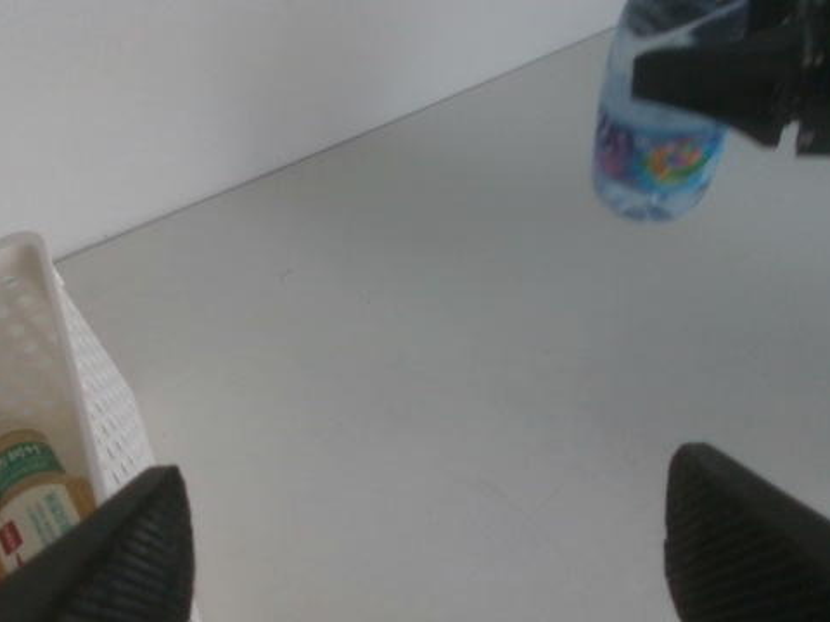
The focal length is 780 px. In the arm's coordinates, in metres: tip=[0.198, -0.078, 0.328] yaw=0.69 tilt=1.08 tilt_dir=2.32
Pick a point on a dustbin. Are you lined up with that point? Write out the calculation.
Dustbin: pixel (49, 372)
Spot straight below the gripper: below the image
Offset right in the image ~ -0.268 m
Offset up in the image ~ 0.247 m
Image right, in the arm's axes = (cos(yaw), sin(yaw)) = (cos(0.69), sin(0.69)) = (0.771, 0.637)
Image up, in the arm's axes = (-sin(yaw), cos(yaw)) = (-0.637, 0.771)
Move = offset right * image right + offset up * image up = -0.268 * (0.771, 0.637) + 0.247 * (-0.637, 0.771) = (-0.364, 0.020) m
New position = tip + move = (0.198, -0.078) + (-0.364, 0.020) = (-0.166, -0.058) m
Distance to move = sqrt((-0.364)**2 + 0.020**2) = 0.365 m
Lined up (within 0.02 m)? 0.365 >= 0.02, so no
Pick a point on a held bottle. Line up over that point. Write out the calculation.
Held bottle: pixel (657, 139)
Spot straight below the gripper: below the image
Offset right in the image ~ 0.098 m
Offset up in the image ~ 0.246 m
Image right, in the arm's axes = (cos(yaw), sin(yaw)) = (cos(0.69), sin(0.69)) = (0.771, 0.637)
Image up, in the arm's axes = (-sin(yaw), cos(yaw)) = (-0.637, 0.771)
Move = offset right * image right + offset up * image up = 0.098 * (0.771, 0.637) + 0.246 * (-0.637, 0.771) = (-0.081, 0.252) m
New position = tip + move = (0.198, -0.078) + (-0.081, 0.252) = (0.117, 0.174) m
Distance to move = sqrt((-0.081)**2 + 0.252**2) = 0.265 m
Lined up before moving (within 0.02 m)? 0.265 >= 0.02, so no
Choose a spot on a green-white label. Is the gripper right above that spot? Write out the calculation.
Green-white label: pixel (30, 501)
Spot straight below the gripper: below the image
Offset right in the image ~ -0.236 m
Offset up in the image ~ 0.143 m
Image right, in the arm's axes = (cos(yaw), sin(yaw)) = (cos(0.69), sin(0.69)) = (0.771, 0.637)
Image up, in the arm's axes = (-sin(yaw), cos(yaw)) = (-0.637, 0.771)
Move = offset right * image right + offset up * image up = -0.236 * (0.771, 0.637) + 0.143 * (-0.637, 0.771) = (-0.273, -0.040) m
New position = tip + move = (0.198, -0.078) + (-0.273, -0.040) = (-0.075, -0.118) m
Distance to move = sqrt((-0.273)**2 + (-0.040)**2) = 0.276 m
Lined up (within 0.02 m)? 0.276 >= 0.02, so no
